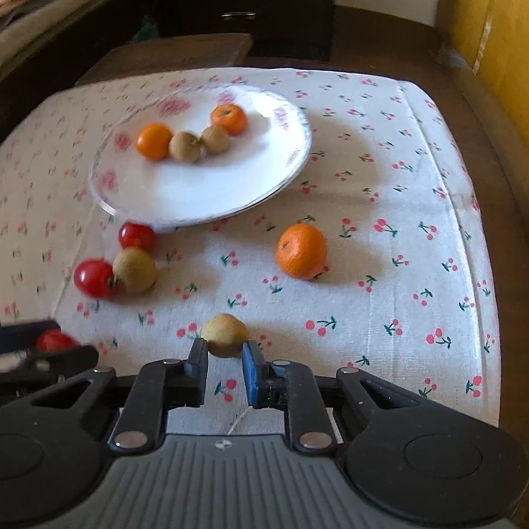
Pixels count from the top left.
Once the picture is given a quarter turn to the left, is the small orange seen at (x=303, y=246) positioned higher or lower than the brown fruit seen at (x=185, y=145)? higher
To move the view from the brown fruit seen at (x=185, y=145) over to the small orange seen at (x=303, y=246), should the camera pan right or left? right
Scanning this image right to left, as in Arabic, would you reach the cherry-print cloth seen at (x=401, y=303) before or after the centre? before
